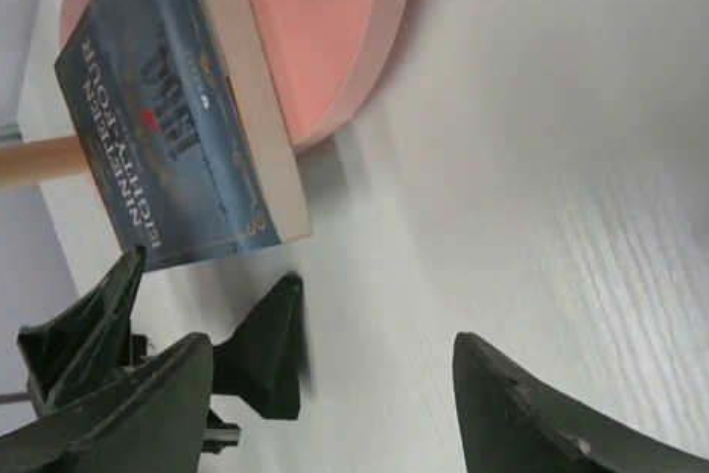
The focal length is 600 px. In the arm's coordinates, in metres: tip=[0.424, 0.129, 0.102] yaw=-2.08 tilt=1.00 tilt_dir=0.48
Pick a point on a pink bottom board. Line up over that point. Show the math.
Pink bottom board: at (318, 0)
Where the gripper would land: (531, 269)
Gap right in the image: about -0.072 m
Gap up in the image: about 0.082 m
Image right, in the arm's axes = (cos(yaw), sin(yaw)) = (cos(-2.08), sin(-2.08)) = (-0.487, -0.873)
Image up, in the arm's axes = (-sin(yaw), cos(yaw)) = (0.873, -0.487)
Move = gap right * image right + gap up * image up = -0.072 * (-0.487, -0.873) + 0.082 * (0.873, -0.487) = (0.107, 0.023) m
Target = tip + move = (0.424, 0.129) + (0.107, 0.023) = (0.531, 0.152) m
Distance to move = sqrt(0.107^2 + 0.023^2) = 0.109 m
Lined up already (within 0.02 m)? 0.109 >= 0.02, so no
